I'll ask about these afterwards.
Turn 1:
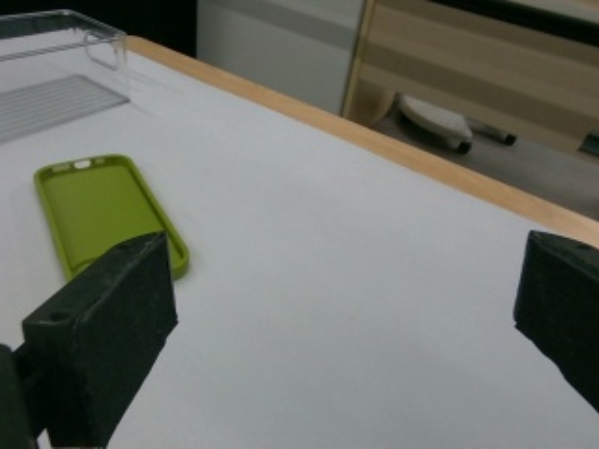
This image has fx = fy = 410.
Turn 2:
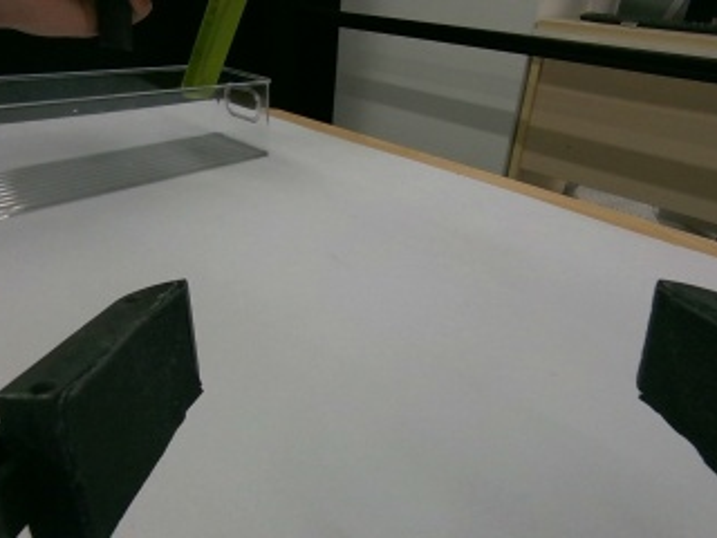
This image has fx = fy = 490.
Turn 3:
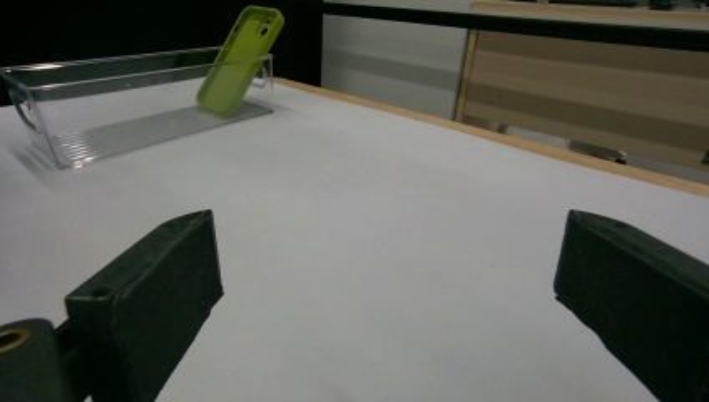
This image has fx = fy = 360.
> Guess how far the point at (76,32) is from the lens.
~93.3 centimetres
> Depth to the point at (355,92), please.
~182.1 centimetres
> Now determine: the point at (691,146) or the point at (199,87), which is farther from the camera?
the point at (691,146)
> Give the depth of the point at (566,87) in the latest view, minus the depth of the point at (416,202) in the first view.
88.8 centimetres
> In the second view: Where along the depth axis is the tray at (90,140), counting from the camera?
~36.5 centimetres
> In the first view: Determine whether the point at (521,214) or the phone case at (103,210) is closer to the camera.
the phone case at (103,210)
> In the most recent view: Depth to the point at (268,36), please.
~46.2 centimetres
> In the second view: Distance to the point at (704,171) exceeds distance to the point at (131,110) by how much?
~84.8 centimetres
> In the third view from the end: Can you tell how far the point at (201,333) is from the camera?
~24.9 centimetres
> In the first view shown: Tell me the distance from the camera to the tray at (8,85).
~35.2 centimetres
